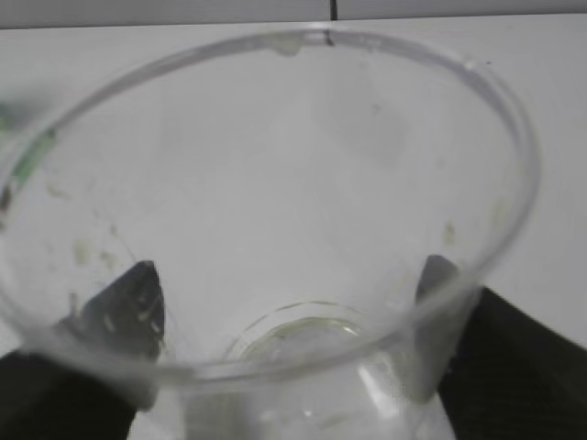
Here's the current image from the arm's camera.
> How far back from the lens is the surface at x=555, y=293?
14.2 centimeters from the camera.
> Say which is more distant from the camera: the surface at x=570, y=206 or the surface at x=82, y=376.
The surface at x=570, y=206.
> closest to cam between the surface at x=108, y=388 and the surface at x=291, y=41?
The surface at x=108, y=388, I think.
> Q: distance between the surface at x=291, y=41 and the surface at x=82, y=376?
They're about 26.4 centimeters apart.
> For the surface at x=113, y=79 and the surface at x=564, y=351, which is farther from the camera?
I think the surface at x=113, y=79.
